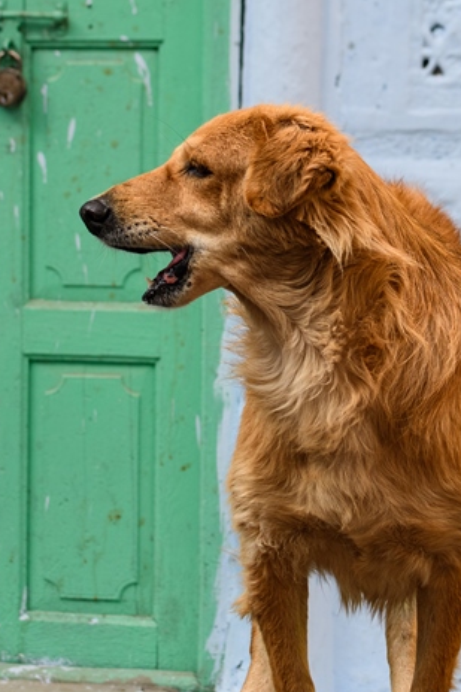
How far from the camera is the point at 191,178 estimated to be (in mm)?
2456

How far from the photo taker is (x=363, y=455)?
237 centimetres

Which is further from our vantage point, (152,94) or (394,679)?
(152,94)

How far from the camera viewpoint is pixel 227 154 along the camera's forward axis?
2417mm

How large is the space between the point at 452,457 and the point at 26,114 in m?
2.55

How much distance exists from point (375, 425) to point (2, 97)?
250 cm

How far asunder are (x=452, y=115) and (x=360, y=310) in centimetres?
193

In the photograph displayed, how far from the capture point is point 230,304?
104 inches

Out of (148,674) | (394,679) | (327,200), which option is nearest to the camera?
(327,200)

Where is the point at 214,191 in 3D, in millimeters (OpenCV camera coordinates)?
(-31, -288, 2432)

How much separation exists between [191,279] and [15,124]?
86.3 inches

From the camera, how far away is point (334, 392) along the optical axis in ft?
7.76

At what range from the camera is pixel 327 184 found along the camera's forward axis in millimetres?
2331

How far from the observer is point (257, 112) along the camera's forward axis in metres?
2.42

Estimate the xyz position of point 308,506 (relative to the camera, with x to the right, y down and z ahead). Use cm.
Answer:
(14, 30, 240)

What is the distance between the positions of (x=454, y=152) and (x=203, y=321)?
0.98 meters

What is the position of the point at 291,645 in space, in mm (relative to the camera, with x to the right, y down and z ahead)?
(119, 583, 2516)

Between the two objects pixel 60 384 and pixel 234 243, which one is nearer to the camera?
pixel 234 243

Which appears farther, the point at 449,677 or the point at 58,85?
the point at 58,85

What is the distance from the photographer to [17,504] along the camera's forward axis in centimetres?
444

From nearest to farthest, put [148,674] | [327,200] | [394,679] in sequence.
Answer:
[327,200]
[394,679]
[148,674]

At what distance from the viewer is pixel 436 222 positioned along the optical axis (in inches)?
110

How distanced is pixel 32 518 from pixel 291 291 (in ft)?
7.63
